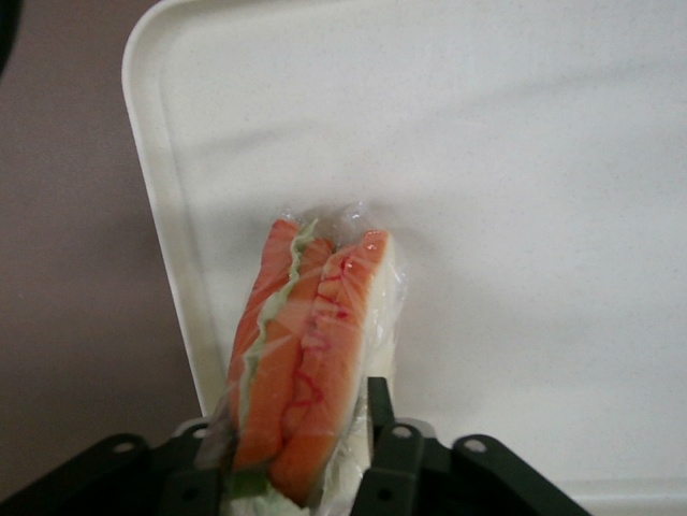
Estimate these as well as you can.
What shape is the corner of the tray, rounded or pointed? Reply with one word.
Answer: Rounded
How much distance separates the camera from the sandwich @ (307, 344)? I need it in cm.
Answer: 14.2 centimeters.
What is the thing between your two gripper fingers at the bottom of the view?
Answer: A sandwich in clear wrap
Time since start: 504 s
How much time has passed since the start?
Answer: 504 s
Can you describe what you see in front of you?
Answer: My two black gripper fingers are around a toy-like or real hot dog style sandwich in clear plastic wrap, with orange-brown bread and a bit of pale green showing. It is over a large cream tray with rounded corners. The tray rests on a plain brownish surface, visible on the left.
